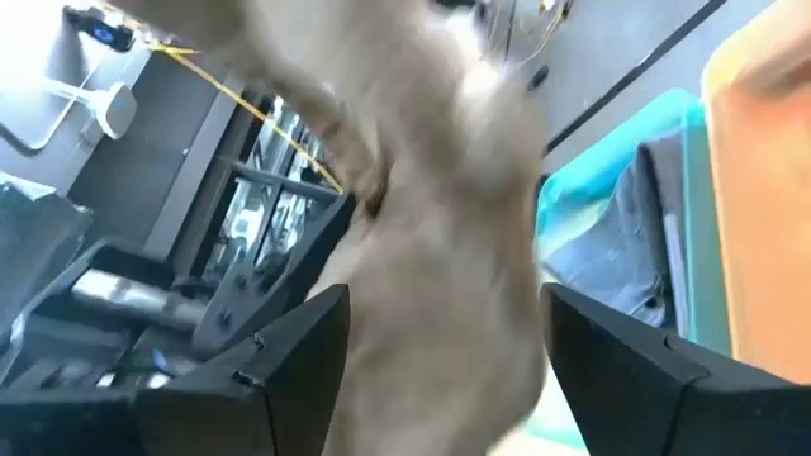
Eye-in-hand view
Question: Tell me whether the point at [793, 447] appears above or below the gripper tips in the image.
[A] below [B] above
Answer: [A]

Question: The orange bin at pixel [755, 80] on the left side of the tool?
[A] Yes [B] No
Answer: [B]

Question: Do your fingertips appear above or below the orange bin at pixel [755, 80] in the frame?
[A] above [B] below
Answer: [B]

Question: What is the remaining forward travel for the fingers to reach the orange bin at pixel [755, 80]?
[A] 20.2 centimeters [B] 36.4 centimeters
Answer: [A]

